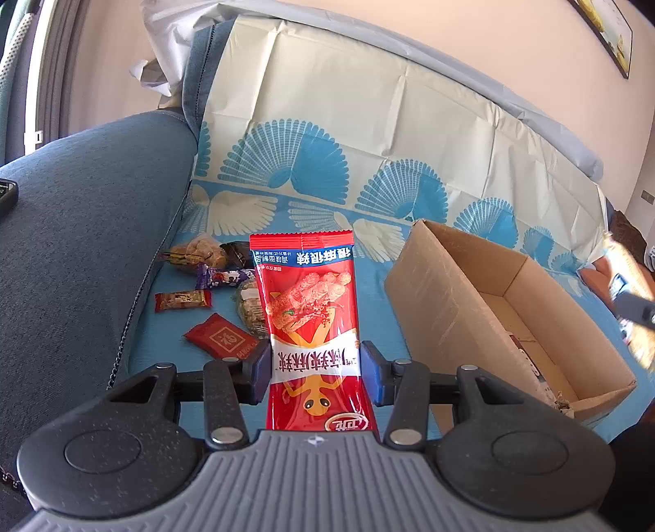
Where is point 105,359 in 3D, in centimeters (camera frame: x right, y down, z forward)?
(-15.9, 6.4, 18.1)

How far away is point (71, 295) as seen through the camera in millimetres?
137

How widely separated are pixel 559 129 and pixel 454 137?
0.630 meters

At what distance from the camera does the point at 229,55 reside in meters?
0.477

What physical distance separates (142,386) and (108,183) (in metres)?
0.221

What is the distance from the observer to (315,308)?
0.162 meters

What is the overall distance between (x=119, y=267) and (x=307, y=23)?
62.5 cm

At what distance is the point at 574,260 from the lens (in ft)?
3.192

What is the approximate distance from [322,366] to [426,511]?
0.369 ft

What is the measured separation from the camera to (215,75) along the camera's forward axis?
1.585ft

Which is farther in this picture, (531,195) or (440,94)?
(531,195)

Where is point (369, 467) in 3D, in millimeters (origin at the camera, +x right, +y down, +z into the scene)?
(10, 39, 52)

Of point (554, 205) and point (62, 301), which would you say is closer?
point (62, 301)

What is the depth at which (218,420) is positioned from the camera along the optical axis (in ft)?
0.213

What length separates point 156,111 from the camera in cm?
50.0

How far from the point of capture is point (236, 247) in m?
0.401

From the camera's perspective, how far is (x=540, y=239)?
2.876 ft

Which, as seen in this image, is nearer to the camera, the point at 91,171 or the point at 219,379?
the point at 219,379

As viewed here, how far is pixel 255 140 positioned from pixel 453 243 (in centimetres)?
41.8

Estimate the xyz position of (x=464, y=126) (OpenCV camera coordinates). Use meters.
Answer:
(0.384, -0.388, 0.665)

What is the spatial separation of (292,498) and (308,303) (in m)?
0.121

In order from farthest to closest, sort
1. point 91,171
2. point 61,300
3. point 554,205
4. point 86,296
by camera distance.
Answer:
1. point 554,205
2. point 91,171
3. point 86,296
4. point 61,300

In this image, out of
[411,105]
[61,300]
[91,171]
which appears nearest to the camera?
[61,300]
